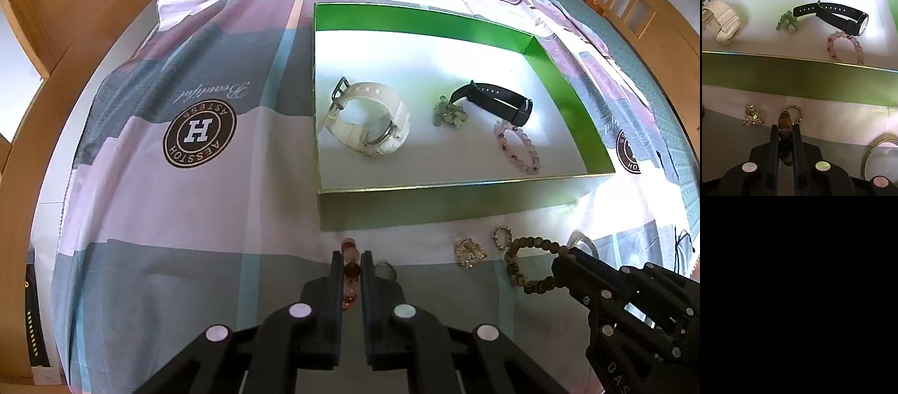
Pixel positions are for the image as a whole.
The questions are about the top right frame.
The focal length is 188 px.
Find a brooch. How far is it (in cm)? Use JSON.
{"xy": [752, 114], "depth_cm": 19.9}
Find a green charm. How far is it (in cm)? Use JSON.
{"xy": [787, 25], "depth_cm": 24.9}
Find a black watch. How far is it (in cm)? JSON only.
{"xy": [835, 18], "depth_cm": 23.9}
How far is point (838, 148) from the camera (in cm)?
18.0
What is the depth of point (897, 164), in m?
0.16
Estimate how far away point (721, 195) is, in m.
0.06
